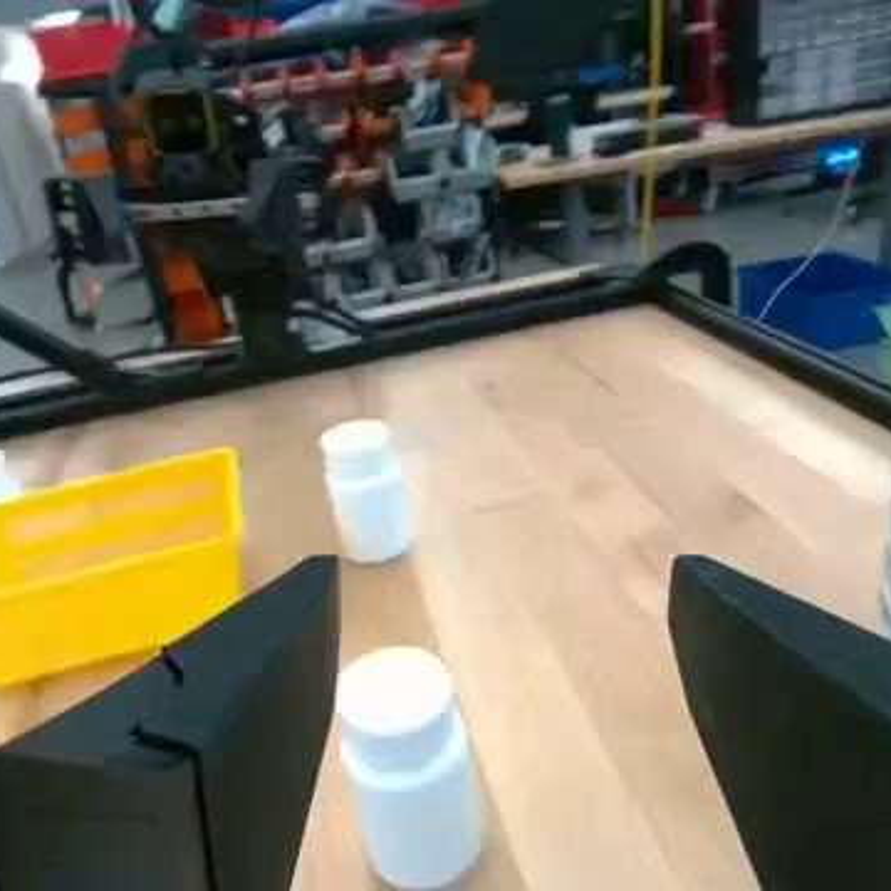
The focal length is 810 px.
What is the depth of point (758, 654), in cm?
8.1
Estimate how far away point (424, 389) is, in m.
0.665
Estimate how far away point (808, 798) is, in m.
0.074
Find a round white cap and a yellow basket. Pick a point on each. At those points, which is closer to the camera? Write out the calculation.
Round white cap: pixel (397, 684), depth: about 24.7 cm
Yellow basket: pixel (50, 610), depth: about 36.7 cm
Compare the depths: 24.7 < 36.7
Closer: round white cap
